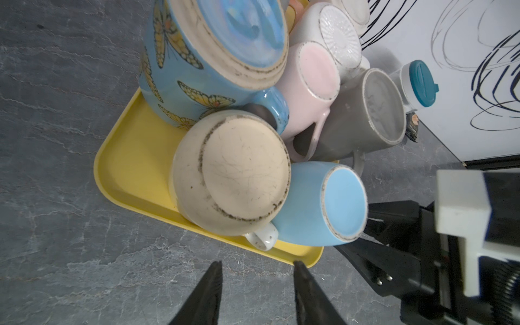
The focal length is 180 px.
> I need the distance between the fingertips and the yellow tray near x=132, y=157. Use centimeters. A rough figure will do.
15 centimeters.
